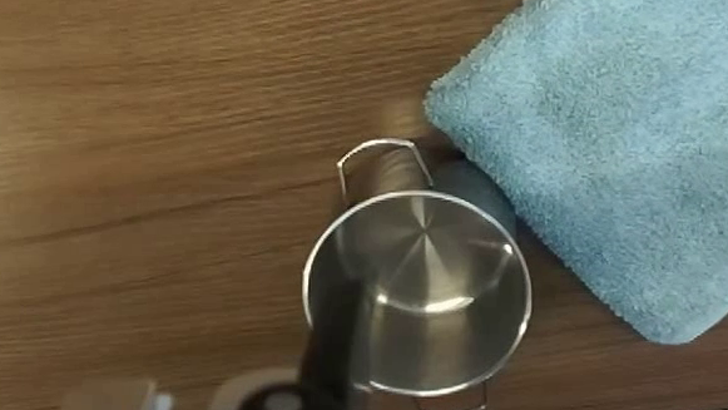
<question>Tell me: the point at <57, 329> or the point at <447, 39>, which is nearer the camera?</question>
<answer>The point at <447, 39></answer>
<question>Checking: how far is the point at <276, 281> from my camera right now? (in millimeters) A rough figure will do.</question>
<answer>484 mm</answer>
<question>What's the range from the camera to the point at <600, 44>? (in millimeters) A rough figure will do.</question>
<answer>390 mm</answer>
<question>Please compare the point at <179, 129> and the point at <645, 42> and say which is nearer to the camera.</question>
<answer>The point at <645, 42></answer>
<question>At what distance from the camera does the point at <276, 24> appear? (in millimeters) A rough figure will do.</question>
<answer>428 mm</answer>
